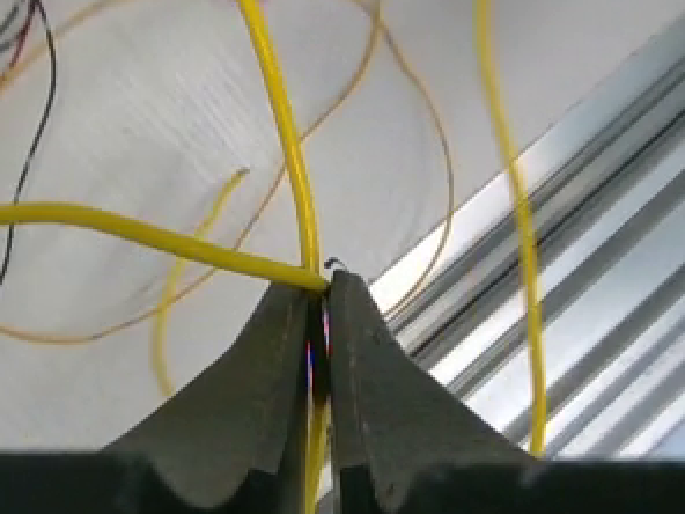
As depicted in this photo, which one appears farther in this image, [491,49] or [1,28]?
[491,49]

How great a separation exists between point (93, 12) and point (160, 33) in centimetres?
2.5

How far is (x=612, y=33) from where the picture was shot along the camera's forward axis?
0.368 m

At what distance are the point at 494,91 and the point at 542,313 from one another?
0.091 metres

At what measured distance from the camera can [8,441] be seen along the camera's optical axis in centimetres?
33.0

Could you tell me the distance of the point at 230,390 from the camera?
0.095 m

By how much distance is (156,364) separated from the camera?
1.116 feet

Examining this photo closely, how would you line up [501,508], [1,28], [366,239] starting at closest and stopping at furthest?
[501,508], [1,28], [366,239]

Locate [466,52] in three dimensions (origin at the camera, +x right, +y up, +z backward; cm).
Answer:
(4.7, 8.1, -35.6)

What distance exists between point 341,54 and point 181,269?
0.102m

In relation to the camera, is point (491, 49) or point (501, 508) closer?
point (501, 508)

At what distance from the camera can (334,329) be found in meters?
0.117

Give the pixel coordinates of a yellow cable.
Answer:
[1, 216]

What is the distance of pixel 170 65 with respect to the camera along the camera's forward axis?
13.13 inches

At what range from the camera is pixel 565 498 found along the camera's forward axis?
0.109 ft

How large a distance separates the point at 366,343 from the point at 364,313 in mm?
14

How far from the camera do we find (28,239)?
0.328 metres

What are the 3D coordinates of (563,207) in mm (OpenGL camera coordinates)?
(87, 20, -369)
